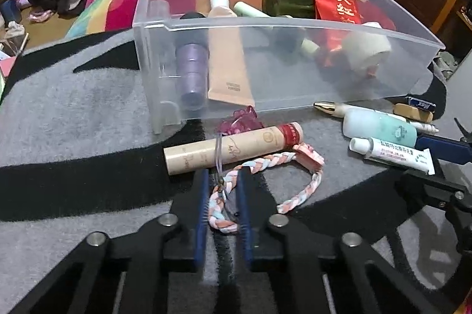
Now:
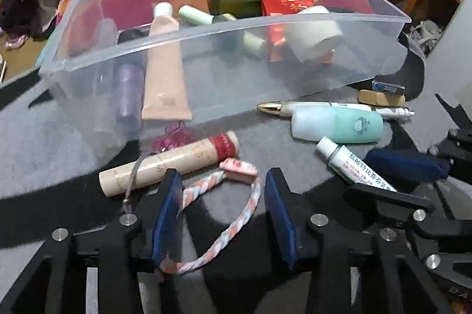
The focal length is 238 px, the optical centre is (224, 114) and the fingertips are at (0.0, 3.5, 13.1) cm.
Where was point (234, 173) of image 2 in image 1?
[306, 158]
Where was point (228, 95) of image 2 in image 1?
[285, 90]
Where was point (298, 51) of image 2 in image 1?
[353, 59]
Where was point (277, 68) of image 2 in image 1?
[329, 73]
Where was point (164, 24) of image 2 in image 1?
[224, 14]
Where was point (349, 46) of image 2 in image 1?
[389, 63]
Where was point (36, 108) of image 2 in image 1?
[84, 74]
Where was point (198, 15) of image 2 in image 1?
[254, 13]
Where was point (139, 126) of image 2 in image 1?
[203, 106]
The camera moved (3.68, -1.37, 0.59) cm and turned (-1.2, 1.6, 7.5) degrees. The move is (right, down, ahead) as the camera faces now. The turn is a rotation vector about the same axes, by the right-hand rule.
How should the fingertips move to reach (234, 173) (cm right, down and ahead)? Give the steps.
Match in image 1: (306, 158)
Lens distortion: small
Without the rotation = (306, 158) rotated by (1.2, -1.6, -7.5) degrees = (303, 142)
Shift in x = 303 - 234 = 69 px
Pixels from centre = 303 - 224 = 79 px
Depth = (focal length * move right - pixels from centre * move ahead) / shift = (238 * 3.68 - 79 * 0.59) / 69 = (875.84 - 46.61) / 69 = 829.23 / 69 = 12.0 cm
Right of the camera = (x - centre x) * depth / focal length = (234 - 224) * 12.0 / 238 = 0.5 cm
Down from the camera = (y - centre y) * depth / focal length = (173 - 114) * 12.0 / 238 = 3.0 cm
Offset = (right, down, depth) - fingertips = (0.5, 3.0, 12.0) - (0.0, 3.5, 13.1) = (0.5, -0.5, -1.1) cm
Between the fingers? yes
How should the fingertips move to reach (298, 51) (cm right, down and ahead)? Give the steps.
Match in image 1: (353, 59)
Lens distortion: too large to triangulate
Depth: about 13.5 cm
Right of the camera: about 4.5 cm
Down from the camera: about -3.8 cm
Offset = (right, down, depth) - fingertips = (4.5, -3.8, 13.5) - (0.0, 3.5, 13.1) = (4.5, -7.3, 0.4) cm
Between the fingers? no
